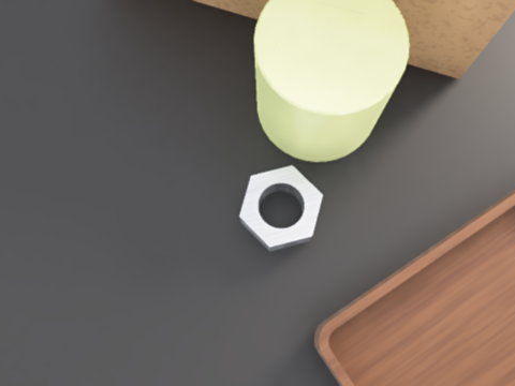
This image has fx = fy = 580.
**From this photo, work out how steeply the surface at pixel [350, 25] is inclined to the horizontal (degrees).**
0

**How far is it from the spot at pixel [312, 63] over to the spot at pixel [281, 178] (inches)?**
2.3

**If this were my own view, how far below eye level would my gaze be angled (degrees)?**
78

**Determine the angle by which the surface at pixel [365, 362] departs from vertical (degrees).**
90

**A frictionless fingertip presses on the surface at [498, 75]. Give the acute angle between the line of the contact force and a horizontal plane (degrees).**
90

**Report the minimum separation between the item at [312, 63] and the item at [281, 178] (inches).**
0.3

